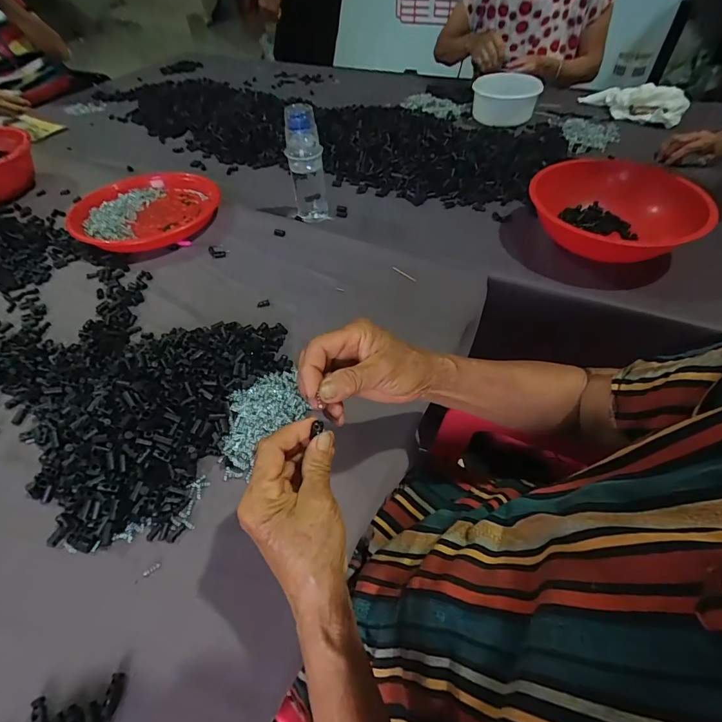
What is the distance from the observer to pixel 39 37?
4.043 ft

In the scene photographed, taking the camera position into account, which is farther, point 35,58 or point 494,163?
point 35,58

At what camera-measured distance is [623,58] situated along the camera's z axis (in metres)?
1.785

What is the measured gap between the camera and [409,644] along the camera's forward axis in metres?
0.313

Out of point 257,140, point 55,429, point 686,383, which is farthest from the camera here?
point 257,140

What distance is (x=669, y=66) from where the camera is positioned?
1.727 metres

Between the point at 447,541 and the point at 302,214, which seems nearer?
the point at 447,541

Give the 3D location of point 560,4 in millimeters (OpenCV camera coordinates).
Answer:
(477, -853, 927)

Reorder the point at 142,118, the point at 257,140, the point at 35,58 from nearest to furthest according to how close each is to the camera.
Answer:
the point at 257,140
the point at 142,118
the point at 35,58

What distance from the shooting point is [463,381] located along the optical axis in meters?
0.358

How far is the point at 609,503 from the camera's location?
25.9cm

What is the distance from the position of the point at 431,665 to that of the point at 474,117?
1074 millimetres

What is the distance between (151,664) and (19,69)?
1778 mm

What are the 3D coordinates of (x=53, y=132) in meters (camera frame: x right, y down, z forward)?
(-0.831, -0.618, 1.045)

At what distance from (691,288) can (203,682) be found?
0.726 m

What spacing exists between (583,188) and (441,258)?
262 mm

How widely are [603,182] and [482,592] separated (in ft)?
2.121

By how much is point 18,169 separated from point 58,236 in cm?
19.2

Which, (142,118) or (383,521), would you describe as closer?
(383,521)

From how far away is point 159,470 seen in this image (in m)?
0.400

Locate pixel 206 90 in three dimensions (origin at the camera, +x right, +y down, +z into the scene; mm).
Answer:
(-417, -729, 1043)

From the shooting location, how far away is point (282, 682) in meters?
0.308

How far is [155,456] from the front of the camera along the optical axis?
0.400m
